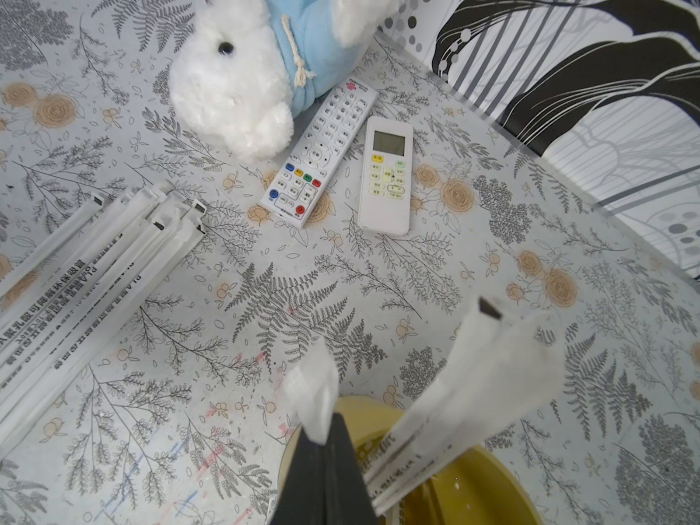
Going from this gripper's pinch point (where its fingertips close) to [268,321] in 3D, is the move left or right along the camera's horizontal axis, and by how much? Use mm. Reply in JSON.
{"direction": "left", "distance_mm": 69}

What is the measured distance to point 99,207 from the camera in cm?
26.0

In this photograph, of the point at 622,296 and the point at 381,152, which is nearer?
the point at 381,152

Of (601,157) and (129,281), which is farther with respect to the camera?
(601,157)

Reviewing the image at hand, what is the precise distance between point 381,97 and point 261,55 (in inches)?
6.87

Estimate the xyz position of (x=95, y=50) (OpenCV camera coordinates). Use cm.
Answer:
(-28.6, -22.2, 30.3)

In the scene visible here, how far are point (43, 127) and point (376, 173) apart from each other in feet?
1.125

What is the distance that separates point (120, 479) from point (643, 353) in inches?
20.41

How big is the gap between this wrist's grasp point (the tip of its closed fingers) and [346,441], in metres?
0.017

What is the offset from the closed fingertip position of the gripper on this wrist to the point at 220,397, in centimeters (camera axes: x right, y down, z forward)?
(-10.4, 5.9, 15.0)

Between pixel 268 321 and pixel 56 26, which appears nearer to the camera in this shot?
pixel 268 321

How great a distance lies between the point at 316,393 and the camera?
0.084 meters

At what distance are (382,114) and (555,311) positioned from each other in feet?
0.929

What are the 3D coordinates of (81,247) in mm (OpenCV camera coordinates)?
(-241, -12, 241)

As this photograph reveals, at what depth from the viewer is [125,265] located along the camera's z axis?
0.806ft

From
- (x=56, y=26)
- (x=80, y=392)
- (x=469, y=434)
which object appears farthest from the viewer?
(x=56, y=26)

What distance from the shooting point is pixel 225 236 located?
282mm

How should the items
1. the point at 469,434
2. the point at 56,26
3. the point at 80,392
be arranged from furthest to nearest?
the point at 56,26 > the point at 80,392 > the point at 469,434

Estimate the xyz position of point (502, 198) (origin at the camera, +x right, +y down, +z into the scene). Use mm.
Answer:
(177, -70, 365)

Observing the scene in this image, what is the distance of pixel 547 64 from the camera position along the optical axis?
35.0cm

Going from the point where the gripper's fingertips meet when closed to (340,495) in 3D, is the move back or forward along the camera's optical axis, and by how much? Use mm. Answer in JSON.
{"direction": "back", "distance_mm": 32}

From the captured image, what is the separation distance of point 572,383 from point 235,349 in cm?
33.8

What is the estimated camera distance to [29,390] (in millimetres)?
209

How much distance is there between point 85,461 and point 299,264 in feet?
0.743

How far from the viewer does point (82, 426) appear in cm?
21.7

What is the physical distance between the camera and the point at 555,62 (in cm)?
34.5

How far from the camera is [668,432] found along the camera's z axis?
331 mm
